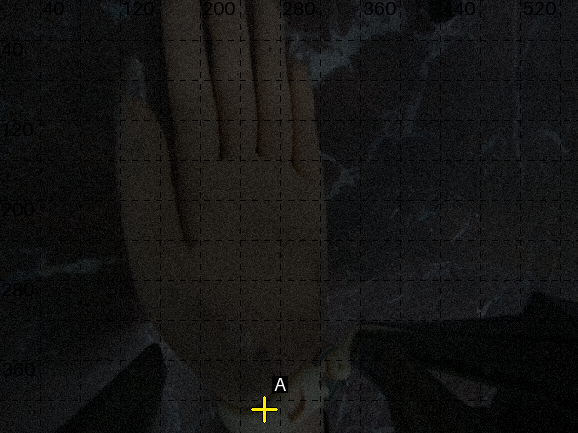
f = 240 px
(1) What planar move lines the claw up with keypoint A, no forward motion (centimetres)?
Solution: left by 0.3 centimeters, down by 1.5 centimeters
